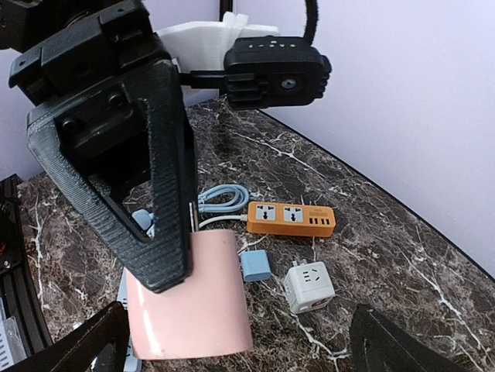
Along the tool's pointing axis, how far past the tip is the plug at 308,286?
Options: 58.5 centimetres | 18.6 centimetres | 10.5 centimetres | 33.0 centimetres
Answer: 18.6 centimetres
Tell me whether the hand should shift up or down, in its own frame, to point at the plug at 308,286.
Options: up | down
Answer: down
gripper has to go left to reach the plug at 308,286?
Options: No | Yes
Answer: No
